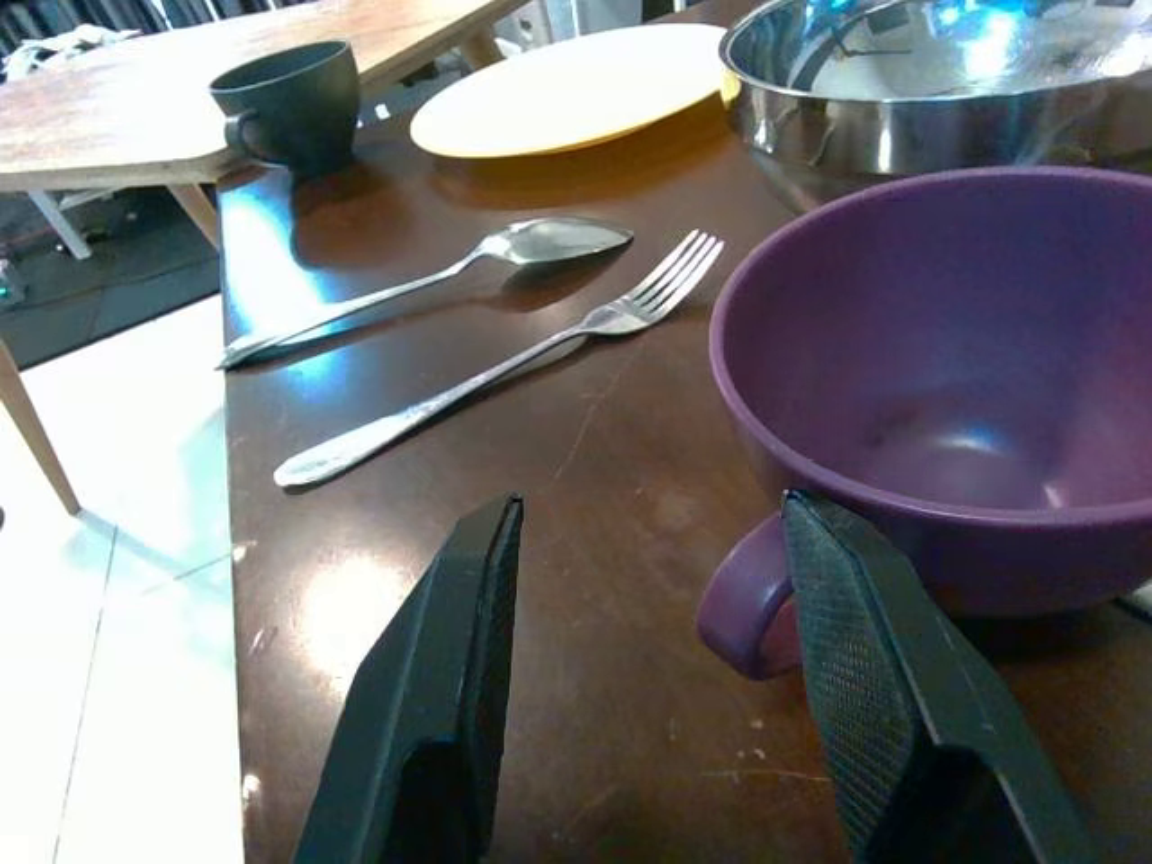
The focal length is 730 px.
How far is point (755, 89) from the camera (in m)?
0.24
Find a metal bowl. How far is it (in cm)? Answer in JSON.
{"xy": [1046, 62], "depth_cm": 25.5}
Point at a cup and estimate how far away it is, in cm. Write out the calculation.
Position in the image: (281, 85)
Edges: (226, 131), (359, 98)
Span in the image = √((359 − 226)² + (131 − 98)²) = 137 px
Actual span ≈ 9.1 cm
Distance = focal length × actual span / span in the image = 730 × 9.1 / 137 = 48.5 cm
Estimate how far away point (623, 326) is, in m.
0.27
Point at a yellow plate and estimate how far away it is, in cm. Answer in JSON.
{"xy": [585, 90], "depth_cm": 47.4}
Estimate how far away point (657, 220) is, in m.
0.33
